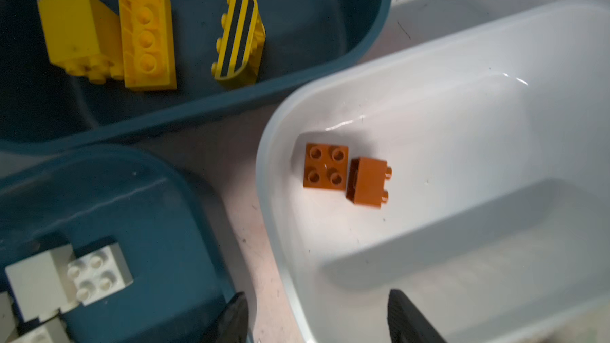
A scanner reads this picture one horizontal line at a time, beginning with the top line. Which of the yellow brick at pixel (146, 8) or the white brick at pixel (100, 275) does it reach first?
the yellow brick

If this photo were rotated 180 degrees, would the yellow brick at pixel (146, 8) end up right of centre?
yes

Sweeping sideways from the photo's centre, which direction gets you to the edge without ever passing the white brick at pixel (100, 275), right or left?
right

